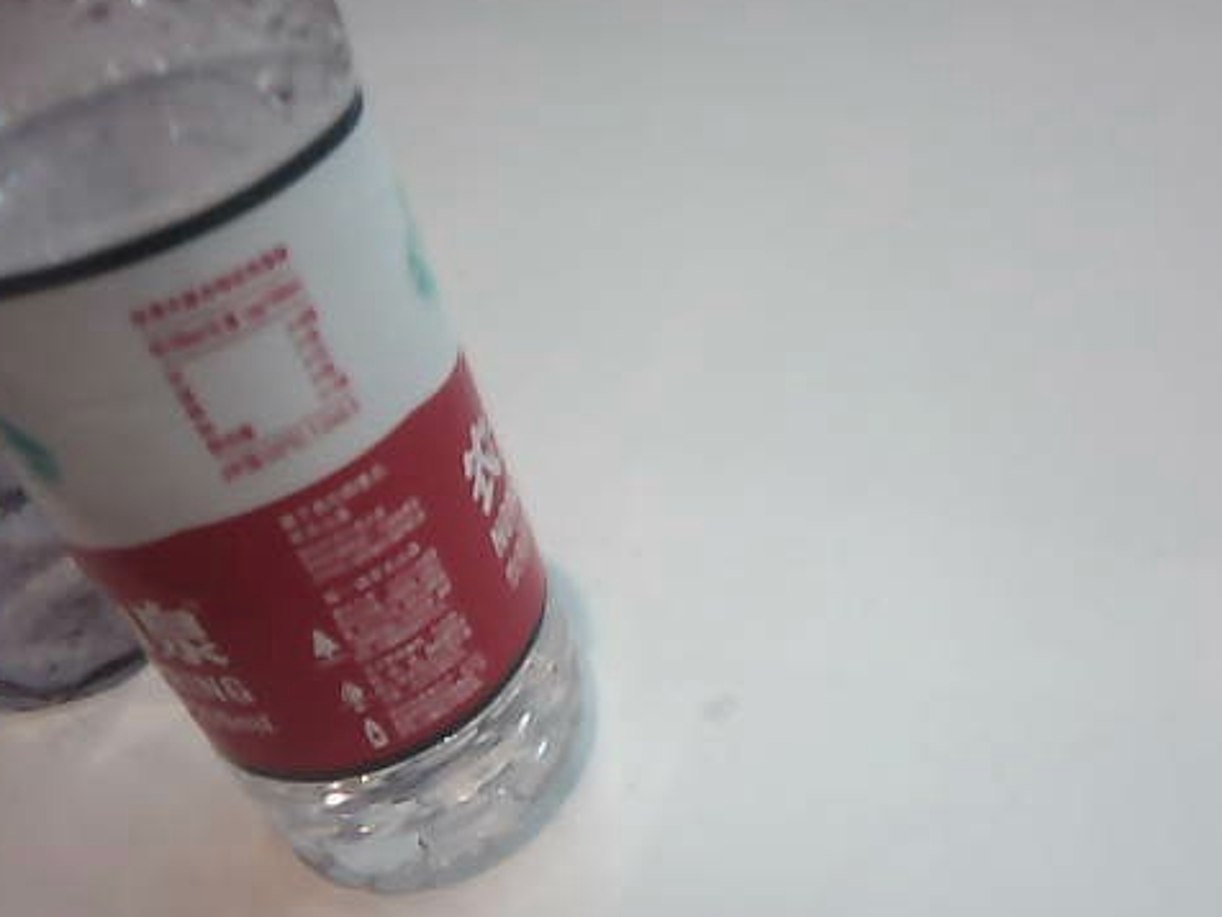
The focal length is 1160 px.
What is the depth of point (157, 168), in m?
0.121
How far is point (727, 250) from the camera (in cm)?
35.5
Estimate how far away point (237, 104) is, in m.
0.124
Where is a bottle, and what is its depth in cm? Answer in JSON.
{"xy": [127, 201], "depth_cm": 12.1}
